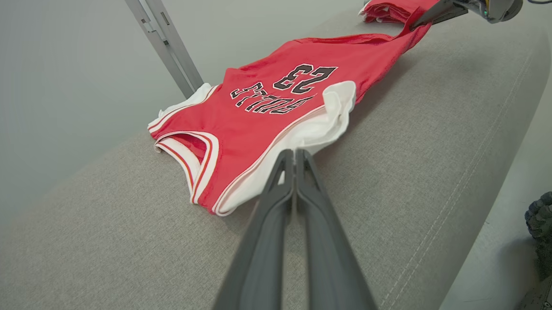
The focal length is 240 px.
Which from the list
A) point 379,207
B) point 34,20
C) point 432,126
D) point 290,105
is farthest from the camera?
point 34,20

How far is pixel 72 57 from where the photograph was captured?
575 mm

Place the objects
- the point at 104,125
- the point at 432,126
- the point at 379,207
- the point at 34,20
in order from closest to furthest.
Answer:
the point at 379,207, the point at 432,126, the point at 34,20, the point at 104,125

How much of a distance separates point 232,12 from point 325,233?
2.833 ft

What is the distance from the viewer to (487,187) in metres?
0.23

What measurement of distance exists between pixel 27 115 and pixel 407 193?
82.8 centimetres

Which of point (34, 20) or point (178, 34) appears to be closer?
point (34, 20)

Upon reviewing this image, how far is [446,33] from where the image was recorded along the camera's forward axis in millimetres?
412

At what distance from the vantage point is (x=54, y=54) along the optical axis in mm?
551

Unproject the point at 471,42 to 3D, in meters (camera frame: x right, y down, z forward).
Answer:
(0.345, -0.199, 0.379)

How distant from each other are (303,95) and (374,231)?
219 millimetres

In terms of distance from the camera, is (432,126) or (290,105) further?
(290,105)

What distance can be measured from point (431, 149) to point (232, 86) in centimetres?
33.4

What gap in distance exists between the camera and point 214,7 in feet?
2.35

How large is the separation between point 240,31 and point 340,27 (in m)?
0.39

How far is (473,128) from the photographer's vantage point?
270mm

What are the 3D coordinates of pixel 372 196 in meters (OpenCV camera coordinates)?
(0.099, 0.043, 0.238)

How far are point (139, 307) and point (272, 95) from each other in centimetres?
31.2

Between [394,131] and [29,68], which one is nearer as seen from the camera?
[394,131]

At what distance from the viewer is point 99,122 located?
0.67 meters

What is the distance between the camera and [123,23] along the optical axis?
608 mm

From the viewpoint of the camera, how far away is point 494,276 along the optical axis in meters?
0.45

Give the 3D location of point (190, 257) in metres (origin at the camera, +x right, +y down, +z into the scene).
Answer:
(-0.084, 0.101, 0.237)
